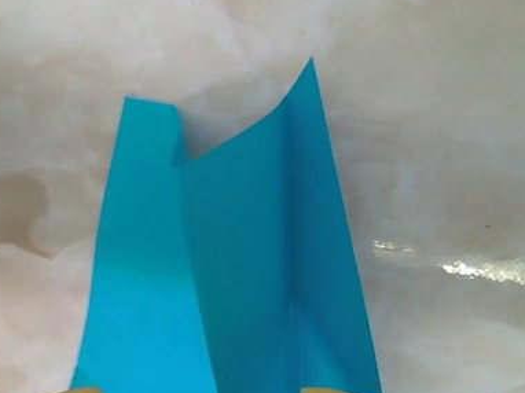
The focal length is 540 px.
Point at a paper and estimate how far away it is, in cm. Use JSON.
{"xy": [194, 385], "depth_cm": 15.7}
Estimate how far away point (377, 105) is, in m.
0.16
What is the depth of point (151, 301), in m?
0.16
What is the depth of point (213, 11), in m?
0.17
